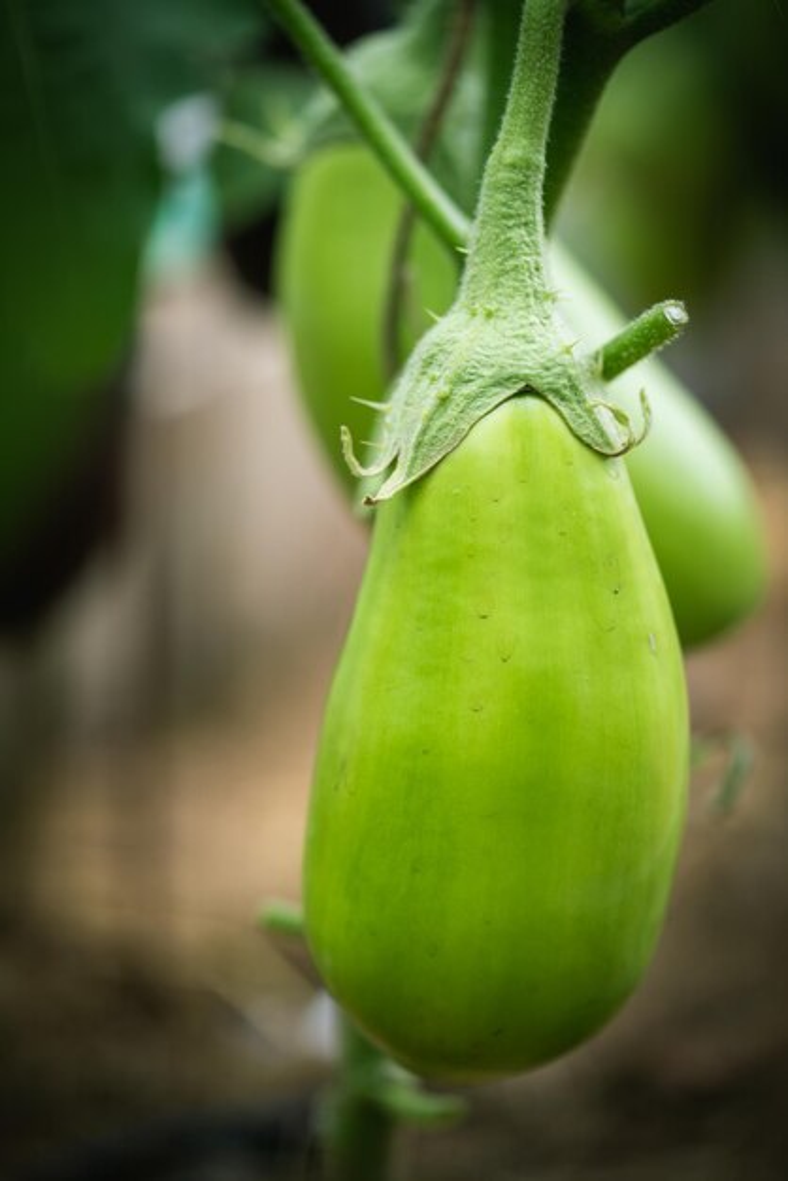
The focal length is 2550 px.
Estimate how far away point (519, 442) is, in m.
0.503
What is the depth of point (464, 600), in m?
0.498
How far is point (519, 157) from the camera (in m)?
0.512
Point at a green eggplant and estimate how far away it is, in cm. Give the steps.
Location: (496, 759)
Endpoints: (462, 1076), (536, 397)
Span in the image = √((536 - 462)² + (1076 - 397)²) = 683 px
Physical span ≈ 13.5 cm
Depth = focal length × physical span / span in the image = 2550 × 13.5 / 683 = 50.4 cm
